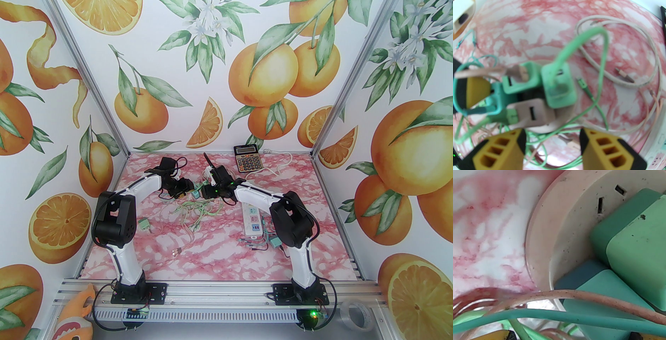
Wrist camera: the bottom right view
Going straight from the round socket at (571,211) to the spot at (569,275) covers 3 centimeters.
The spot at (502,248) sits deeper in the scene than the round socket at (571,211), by 2 centimeters.
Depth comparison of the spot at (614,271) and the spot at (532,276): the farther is the spot at (532,276).
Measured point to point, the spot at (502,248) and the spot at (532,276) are 2 centimeters apart.
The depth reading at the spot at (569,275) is 13 centimeters.
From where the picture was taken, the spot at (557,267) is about 13 centimeters away.
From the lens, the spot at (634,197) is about 12 centimeters away.
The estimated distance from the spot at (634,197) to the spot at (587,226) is 3 centimeters.
